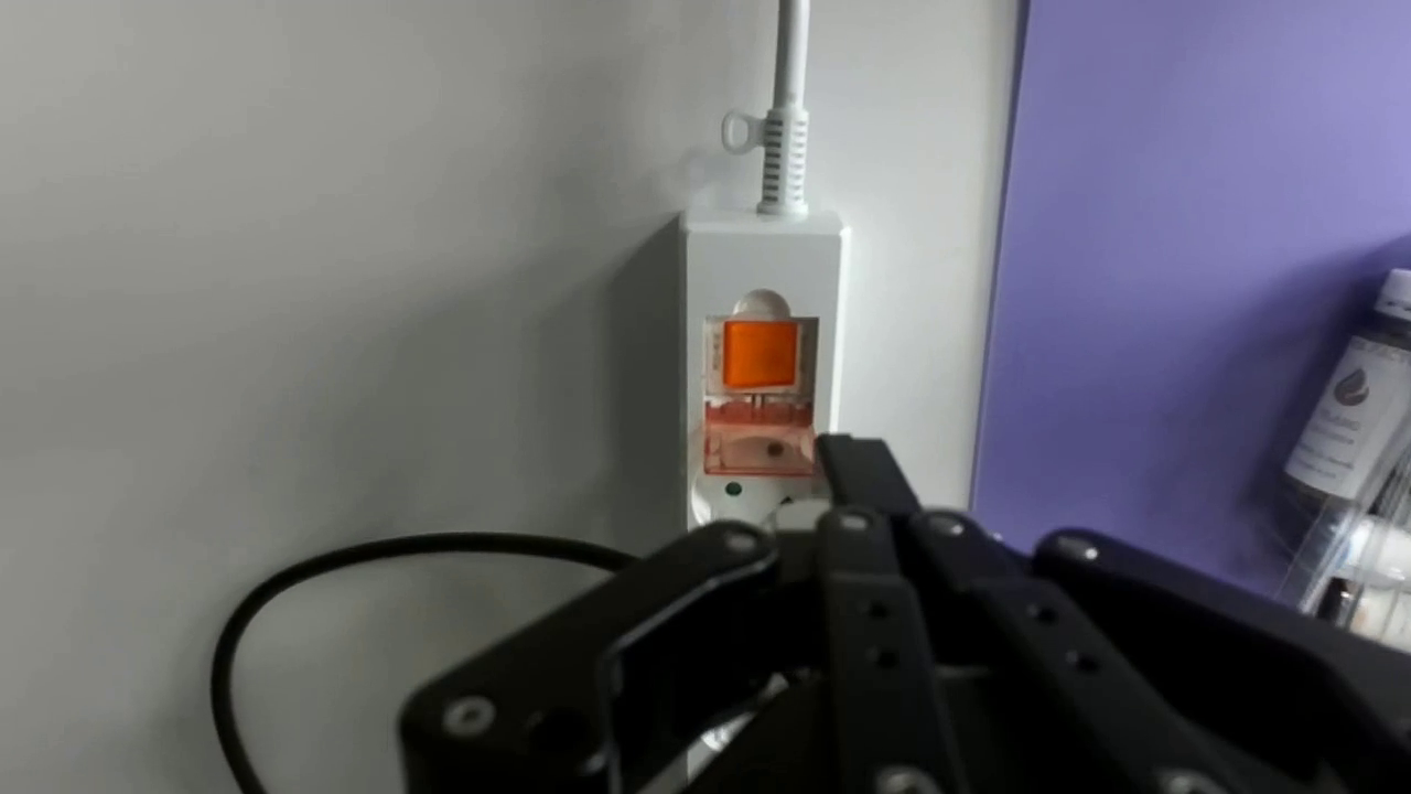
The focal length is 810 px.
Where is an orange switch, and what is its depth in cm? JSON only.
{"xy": [762, 343], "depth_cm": 24.0}
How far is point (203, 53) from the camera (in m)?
0.252
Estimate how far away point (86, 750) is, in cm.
35.4
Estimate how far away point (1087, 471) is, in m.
0.291
